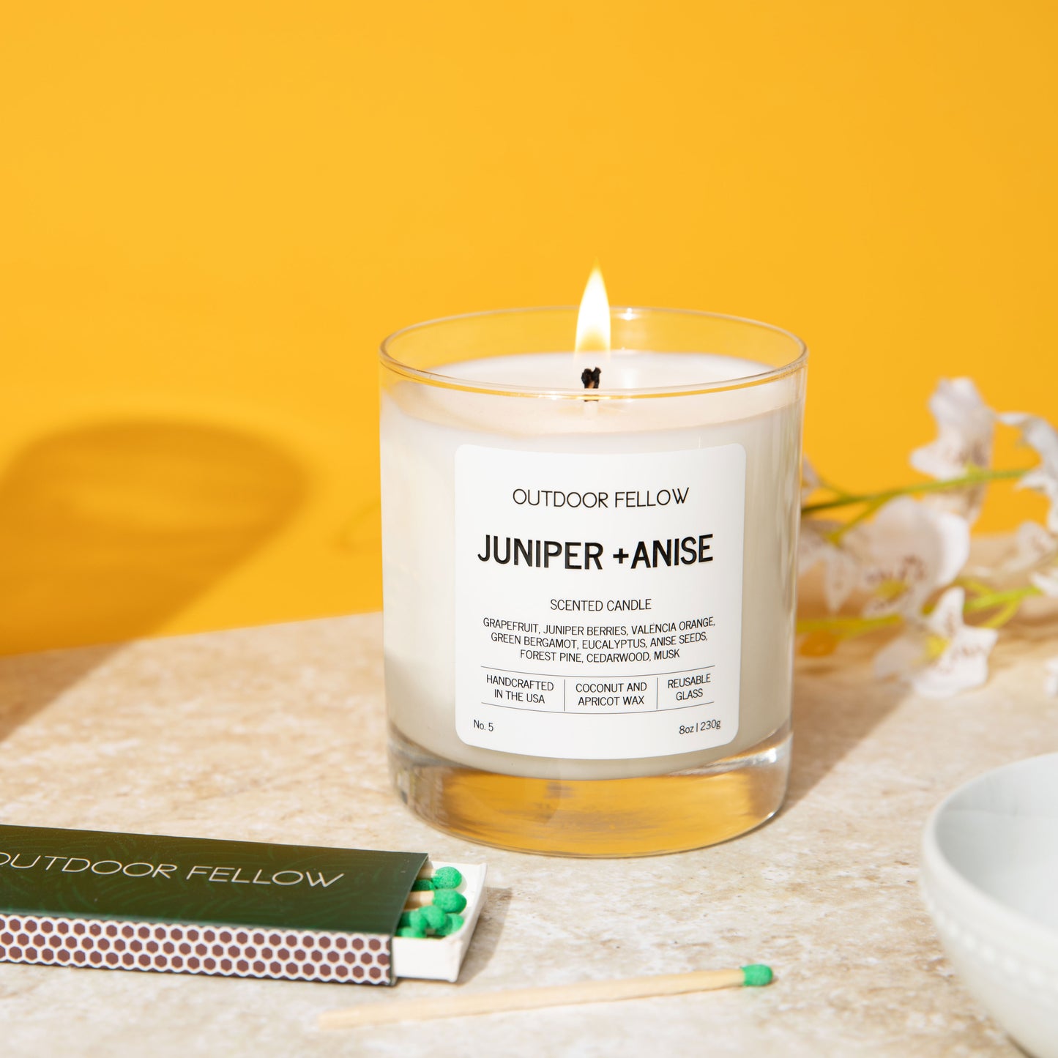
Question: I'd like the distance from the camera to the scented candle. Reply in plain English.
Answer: Close to 15.4 inches.

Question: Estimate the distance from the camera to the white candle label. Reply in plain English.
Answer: I'd estimate 15.4 inches.

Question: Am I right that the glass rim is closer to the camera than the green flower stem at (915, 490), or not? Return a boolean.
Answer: true

